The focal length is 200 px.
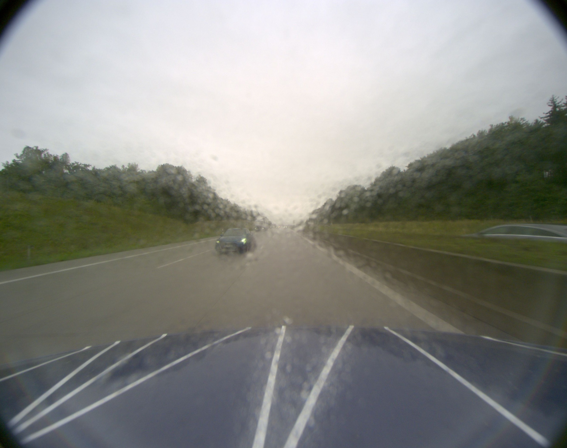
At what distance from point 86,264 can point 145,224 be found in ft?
64.4

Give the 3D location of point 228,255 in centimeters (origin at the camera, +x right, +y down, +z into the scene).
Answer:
(-319, 167, 1131)

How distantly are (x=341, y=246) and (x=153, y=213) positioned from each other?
3939cm

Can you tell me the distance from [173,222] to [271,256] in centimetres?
3118

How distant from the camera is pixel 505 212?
34.8m

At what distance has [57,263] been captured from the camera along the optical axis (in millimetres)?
10254

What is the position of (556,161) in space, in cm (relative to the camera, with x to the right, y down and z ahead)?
(5014, -1187, 3673)

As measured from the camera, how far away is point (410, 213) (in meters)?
61.4

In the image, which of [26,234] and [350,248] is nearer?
[350,248]

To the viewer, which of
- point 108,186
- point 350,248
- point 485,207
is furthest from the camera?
point 108,186

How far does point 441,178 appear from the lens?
5138cm

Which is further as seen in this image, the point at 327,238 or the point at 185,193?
the point at 185,193

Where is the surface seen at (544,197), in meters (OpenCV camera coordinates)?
(37.66, -4.20, 28.81)

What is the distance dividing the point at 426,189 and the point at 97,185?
95.9m

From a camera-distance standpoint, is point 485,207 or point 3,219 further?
point 485,207

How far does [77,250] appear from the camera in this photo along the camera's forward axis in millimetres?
14861

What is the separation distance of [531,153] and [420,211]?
1131 inches

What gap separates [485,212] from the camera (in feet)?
126

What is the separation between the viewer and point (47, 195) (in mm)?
21968

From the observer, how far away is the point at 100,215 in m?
23.0

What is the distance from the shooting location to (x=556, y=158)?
36.4 metres

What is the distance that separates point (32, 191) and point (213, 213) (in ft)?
190

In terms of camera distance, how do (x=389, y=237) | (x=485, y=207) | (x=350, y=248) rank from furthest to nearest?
(x=485, y=207)
(x=389, y=237)
(x=350, y=248)
